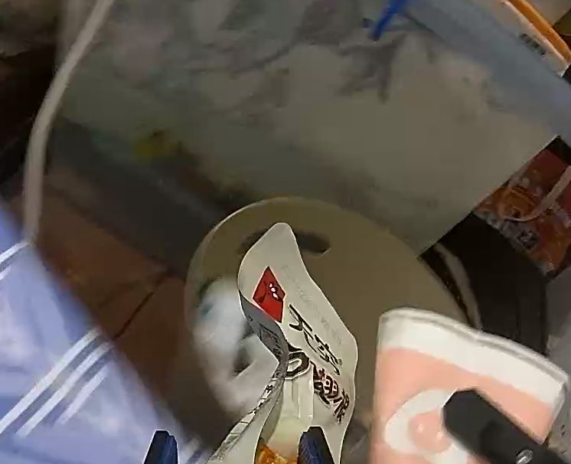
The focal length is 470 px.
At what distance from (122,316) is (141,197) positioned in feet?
0.402

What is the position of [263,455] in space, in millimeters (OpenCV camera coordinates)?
(-5, 57, 112)

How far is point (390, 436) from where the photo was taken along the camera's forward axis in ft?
0.527

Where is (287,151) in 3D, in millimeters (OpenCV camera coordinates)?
(2, -63, 361)

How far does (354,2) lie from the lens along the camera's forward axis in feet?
0.913

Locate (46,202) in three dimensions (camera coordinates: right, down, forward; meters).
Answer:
(-0.276, -0.045, 0.501)

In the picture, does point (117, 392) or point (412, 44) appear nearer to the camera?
point (117, 392)

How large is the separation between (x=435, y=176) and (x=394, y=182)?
32 mm

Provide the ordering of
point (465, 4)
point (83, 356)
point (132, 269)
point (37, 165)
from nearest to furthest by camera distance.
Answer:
point (83, 356), point (465, 4), point (37, 165), point (132, 269)

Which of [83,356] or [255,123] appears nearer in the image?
[83,356]

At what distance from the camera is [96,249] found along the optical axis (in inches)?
19.23

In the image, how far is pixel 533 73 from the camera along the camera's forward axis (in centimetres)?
26.0

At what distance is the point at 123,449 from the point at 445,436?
121 millimetres

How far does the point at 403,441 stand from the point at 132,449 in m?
0.101

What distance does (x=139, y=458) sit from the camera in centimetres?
14.8

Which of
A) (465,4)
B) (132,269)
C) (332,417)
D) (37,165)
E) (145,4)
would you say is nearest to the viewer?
(332,417)

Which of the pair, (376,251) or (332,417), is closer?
(332,417)

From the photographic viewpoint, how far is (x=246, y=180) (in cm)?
39.0

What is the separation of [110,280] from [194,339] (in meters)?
0.293

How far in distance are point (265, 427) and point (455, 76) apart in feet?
0.847

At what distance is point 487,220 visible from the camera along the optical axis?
1.015 meters

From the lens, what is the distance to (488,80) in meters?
0.280

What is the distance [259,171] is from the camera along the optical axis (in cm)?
38.0
